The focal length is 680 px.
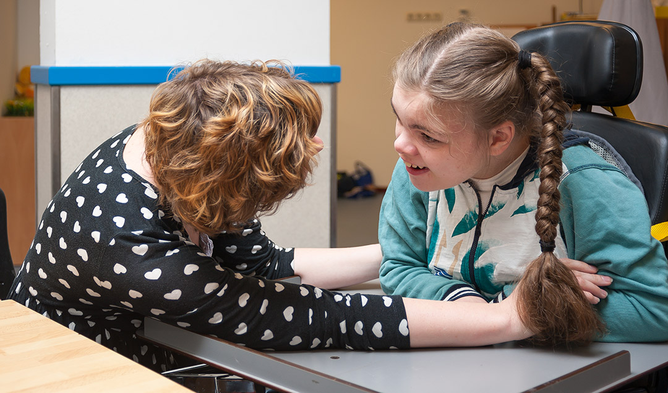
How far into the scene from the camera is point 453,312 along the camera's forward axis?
37.2 inches

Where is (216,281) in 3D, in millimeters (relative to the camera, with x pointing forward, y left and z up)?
(916, 159, -115)

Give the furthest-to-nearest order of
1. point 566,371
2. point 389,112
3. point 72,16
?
point 389,112, point 72,16, point 566,371

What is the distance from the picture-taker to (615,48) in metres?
1.23

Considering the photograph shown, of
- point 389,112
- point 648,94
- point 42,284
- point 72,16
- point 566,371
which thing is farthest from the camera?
point 389,112

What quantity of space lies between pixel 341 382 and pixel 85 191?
1.55ft

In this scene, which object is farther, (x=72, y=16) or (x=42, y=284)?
(x=72, y=16)

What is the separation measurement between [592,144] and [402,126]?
343 mm

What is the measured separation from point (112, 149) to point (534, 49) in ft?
2.65

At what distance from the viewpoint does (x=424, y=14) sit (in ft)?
20.9

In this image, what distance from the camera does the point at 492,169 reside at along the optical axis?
1.06m

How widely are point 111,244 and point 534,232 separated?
63 centimetres

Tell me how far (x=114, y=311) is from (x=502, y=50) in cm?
70

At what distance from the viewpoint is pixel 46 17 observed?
2195 mm

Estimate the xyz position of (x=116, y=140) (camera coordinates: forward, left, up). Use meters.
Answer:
(1.07, 0.34, 0.09)

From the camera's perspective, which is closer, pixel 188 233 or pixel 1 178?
pixel 188 233

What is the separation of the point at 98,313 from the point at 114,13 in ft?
4.64

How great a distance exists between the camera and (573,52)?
1.27 m

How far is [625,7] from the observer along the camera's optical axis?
328 cm

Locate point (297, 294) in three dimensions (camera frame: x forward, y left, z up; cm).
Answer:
(97, 5, -14)

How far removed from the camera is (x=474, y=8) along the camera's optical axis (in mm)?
6219

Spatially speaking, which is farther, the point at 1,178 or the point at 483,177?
the point at 1,178

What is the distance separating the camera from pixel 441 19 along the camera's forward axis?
6.29 meters
